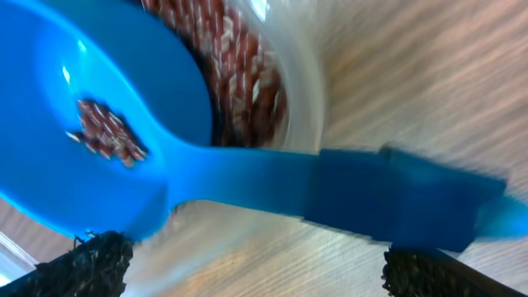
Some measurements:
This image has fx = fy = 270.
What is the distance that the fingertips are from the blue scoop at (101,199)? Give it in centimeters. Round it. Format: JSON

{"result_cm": 8}

